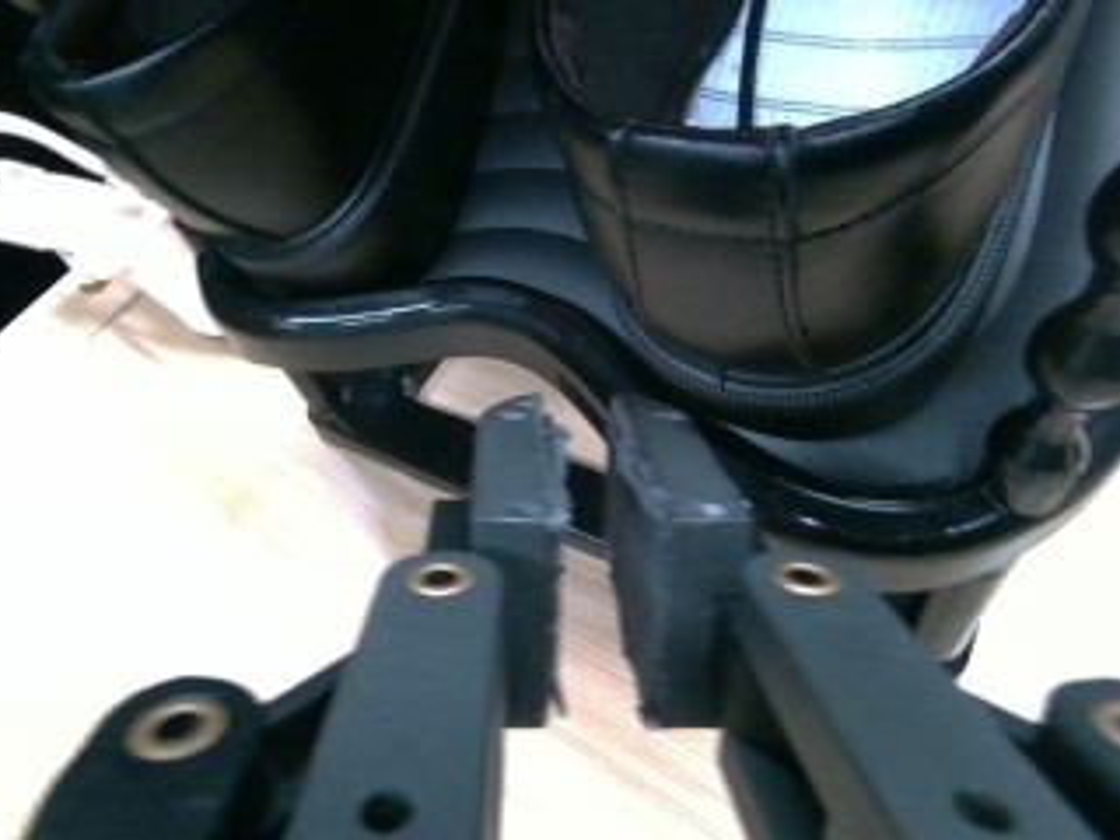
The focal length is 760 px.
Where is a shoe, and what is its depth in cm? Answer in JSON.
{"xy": [285, 113], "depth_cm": 17.9}
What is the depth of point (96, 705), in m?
0.294
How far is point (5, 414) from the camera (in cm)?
41.4
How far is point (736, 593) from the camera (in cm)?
7.8
